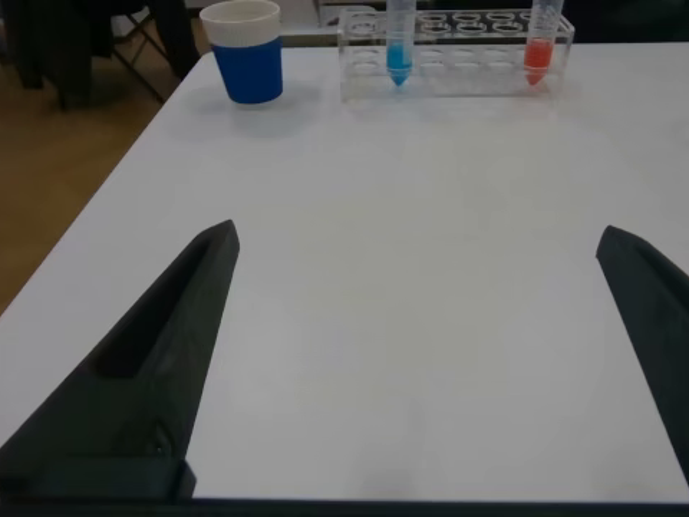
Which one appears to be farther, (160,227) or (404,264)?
(160,227)

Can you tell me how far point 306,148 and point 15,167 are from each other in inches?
74.18

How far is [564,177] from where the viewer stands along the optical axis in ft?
1.251

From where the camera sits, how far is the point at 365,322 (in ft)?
0.935

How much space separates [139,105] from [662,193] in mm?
2288

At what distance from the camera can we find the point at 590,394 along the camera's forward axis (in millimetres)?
238

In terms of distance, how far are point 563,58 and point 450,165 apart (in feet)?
0.686

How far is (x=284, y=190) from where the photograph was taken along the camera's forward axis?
39.0cm

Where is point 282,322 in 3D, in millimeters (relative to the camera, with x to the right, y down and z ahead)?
(-38, 39, 290)

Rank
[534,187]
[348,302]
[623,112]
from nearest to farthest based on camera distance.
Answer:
[348,302], [534,187], [623,112]

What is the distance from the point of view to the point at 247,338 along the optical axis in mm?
282

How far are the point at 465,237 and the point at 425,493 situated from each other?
0.182 meters

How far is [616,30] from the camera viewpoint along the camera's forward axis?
34.58 inches

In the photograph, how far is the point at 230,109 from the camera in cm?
50.1

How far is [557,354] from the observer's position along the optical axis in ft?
0.846

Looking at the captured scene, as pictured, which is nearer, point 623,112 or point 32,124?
point 623,112

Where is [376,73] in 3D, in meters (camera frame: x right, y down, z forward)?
(0.037, -0.204, 0.509)

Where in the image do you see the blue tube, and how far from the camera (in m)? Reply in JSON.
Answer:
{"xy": [396, 43], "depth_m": 0.467}
